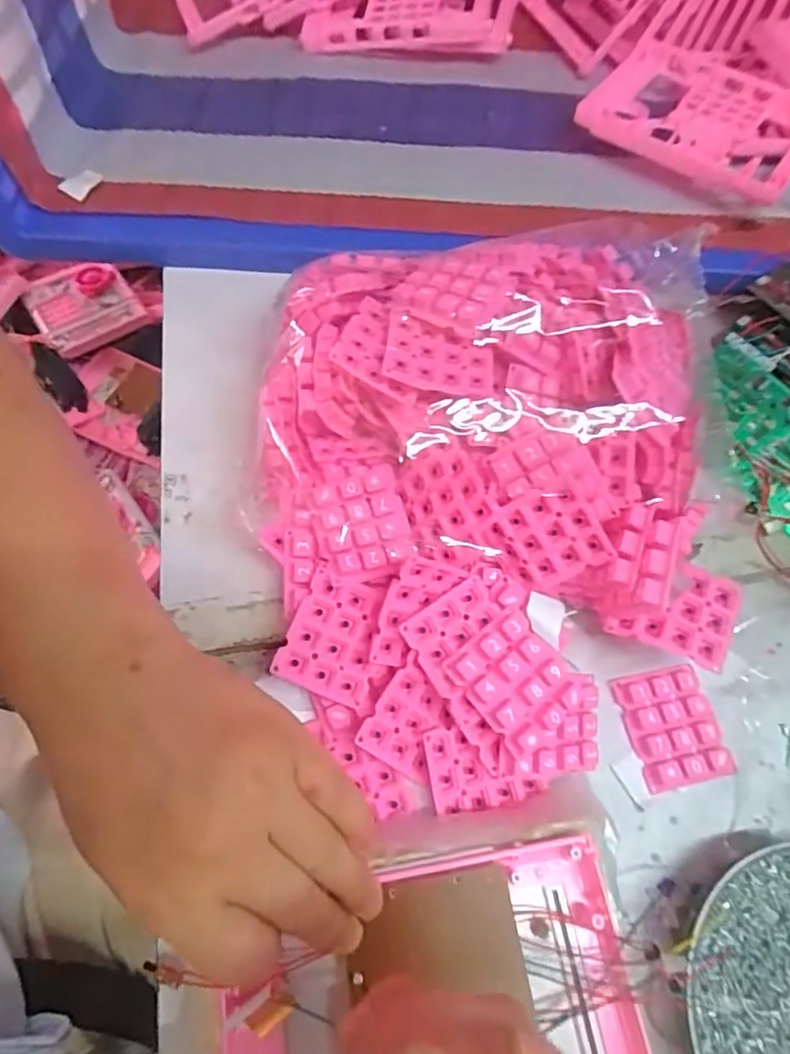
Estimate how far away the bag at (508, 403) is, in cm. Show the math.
Edges: (259, 424), (699, 424)
Actual size ≈ 24.4 cm
Size in the image = 699 - 259 = 440 px
Focal length ≈ 580 px
Distance = focal length × actual size / size in the image = 580 × 24.4 / 440 = 32.2 cm
